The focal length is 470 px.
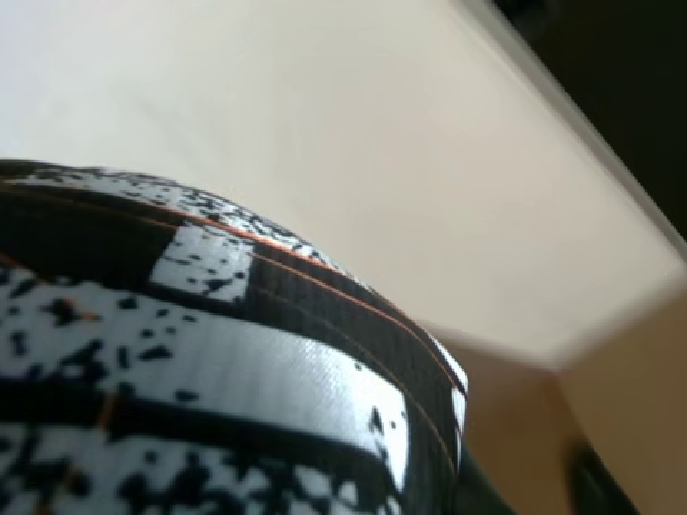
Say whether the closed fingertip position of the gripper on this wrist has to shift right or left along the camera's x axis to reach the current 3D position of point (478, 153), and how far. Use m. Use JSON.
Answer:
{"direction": "right", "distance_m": 0.143}

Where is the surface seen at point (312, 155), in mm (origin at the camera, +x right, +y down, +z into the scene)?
(-28, -99, 453)

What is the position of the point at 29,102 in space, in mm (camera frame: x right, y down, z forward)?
(-226, -113, 356)

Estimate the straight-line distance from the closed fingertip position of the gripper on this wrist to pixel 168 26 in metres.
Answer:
0.339

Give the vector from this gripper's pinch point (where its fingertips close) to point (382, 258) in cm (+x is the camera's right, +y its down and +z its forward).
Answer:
(4.5, -3.3, 51.2)

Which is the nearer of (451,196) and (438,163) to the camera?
(438,163)

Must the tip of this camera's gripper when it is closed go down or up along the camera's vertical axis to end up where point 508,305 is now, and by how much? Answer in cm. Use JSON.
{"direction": "down", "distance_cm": 5.1}

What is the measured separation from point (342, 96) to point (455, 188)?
0.630 feet

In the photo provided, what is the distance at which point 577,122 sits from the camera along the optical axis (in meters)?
0.503

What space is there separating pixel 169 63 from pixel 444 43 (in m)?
0.224

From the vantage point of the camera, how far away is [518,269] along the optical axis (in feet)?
2.364

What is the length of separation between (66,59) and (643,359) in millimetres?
1003

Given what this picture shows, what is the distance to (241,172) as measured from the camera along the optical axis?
448 mm

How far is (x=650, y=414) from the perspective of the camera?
831mm

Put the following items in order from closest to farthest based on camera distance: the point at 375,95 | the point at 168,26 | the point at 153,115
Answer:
the point at 168,26
the point at 153,115
the point at 375,95

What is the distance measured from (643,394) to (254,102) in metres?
0.891

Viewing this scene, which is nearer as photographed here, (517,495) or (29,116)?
(29,116)

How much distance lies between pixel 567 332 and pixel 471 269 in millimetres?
441

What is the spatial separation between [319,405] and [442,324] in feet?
2.475

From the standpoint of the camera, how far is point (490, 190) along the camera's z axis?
1.831 feet

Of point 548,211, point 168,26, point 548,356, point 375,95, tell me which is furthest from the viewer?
point 548,356

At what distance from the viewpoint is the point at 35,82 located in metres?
0.346

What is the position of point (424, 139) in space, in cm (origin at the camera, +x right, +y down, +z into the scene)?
(8.4, -12.1, 47.2)

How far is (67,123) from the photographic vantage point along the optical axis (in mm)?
375

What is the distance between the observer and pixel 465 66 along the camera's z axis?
42.0 cm

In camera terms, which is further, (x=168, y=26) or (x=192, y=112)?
(x=192, y=112)

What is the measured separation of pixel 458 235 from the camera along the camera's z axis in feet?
2.003
